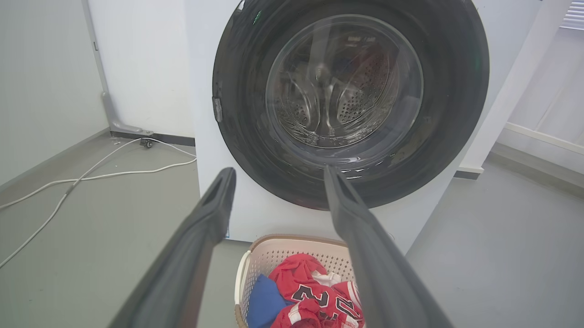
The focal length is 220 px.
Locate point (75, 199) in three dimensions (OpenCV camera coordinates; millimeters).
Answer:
(-778, 154, 780)

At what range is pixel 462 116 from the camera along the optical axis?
39.8cm

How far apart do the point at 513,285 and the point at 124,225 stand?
1.26 meters

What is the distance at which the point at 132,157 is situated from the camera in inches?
41.10

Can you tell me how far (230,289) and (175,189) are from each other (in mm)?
489

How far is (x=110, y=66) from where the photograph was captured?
1.00m

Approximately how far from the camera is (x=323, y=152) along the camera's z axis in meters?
0.54

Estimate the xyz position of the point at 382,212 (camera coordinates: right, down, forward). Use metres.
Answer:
(0.242, 0.145, 0.578)

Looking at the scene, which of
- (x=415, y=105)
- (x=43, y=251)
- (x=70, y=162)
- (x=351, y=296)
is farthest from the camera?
(x=70, y=162)

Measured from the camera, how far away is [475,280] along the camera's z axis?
0.67 meters

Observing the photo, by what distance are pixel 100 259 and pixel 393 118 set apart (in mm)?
851

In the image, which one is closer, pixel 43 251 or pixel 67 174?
pixel 43 251

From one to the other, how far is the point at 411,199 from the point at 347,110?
0.28 meters

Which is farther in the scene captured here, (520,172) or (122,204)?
(520,172)

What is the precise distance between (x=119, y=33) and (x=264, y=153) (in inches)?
38.29

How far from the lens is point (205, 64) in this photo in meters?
0.42

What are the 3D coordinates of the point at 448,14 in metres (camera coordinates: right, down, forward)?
(0.243, -0.219, 0.328)

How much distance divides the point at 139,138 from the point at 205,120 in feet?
3.01

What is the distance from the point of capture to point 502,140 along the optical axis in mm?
1473

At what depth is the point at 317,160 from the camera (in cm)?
52.7

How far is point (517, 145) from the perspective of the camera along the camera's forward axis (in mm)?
1442

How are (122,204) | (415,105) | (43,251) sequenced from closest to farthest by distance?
(415,105) → (43,251) → (122,204)
